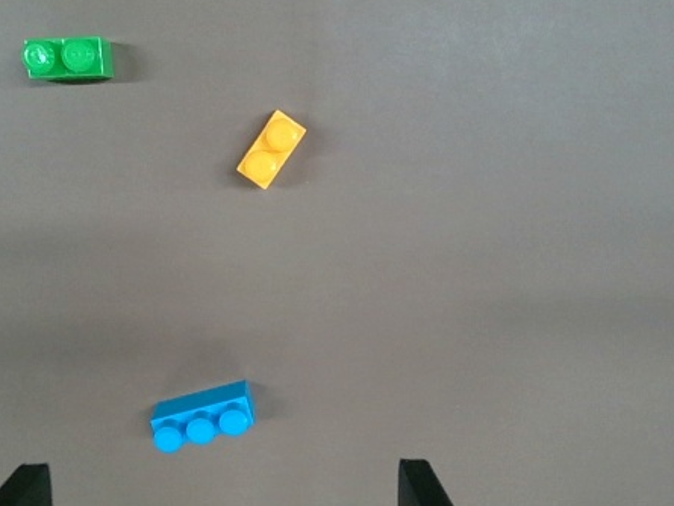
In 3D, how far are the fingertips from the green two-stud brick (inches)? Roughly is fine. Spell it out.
sixteen inches

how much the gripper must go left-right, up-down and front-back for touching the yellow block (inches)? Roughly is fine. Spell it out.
one inch to the right, then five inches up, then thirteen inches forward

